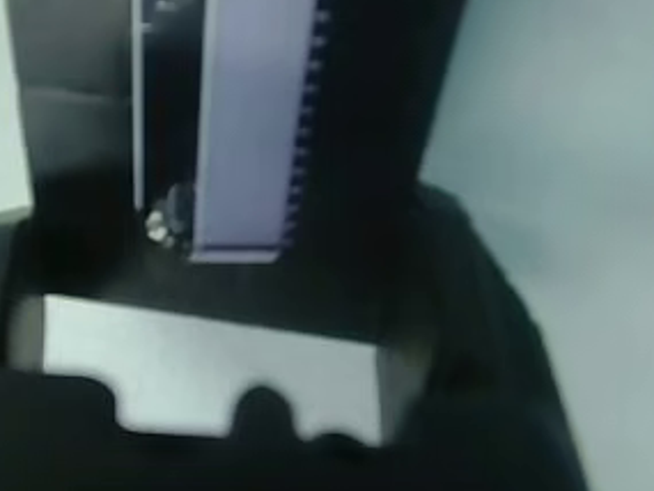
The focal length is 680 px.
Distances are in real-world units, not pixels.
So how far is the point at (175,391) from the point at (134,216)? Reply in plain English. Just about 3.4 in.
Where along the depth axis is the point at (331,267), counting from the camera? Reply in plain English. I'd say 4.0 in.
I'd like to know the distance between the point at (636,207) and the point at (343,99). Reply in plain English. Just about 3.7 in.
Please report the distance between the lens and the point at (134,216). Reply in plain English. 3.7 in or so.
Need depth of the point at (554,120) from the camera. Reply in plain English. Its depth is about 5.8 in.
Which one is more distant from the lens: the point at (175,391) or the point at (343,99)? Reply in plain English. My answer is the point at (175,391).
Estimate how far from the lens the point at (636,207) is. Reply in plain English. Roughly 6.1 in.
